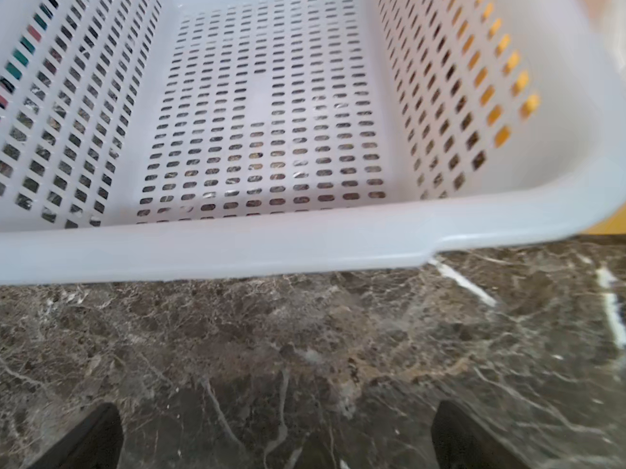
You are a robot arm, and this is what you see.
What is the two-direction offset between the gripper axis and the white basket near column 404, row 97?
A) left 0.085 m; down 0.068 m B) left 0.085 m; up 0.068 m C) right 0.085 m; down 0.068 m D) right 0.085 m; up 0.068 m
D
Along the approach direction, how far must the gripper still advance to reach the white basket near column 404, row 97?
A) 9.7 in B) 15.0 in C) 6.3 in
C
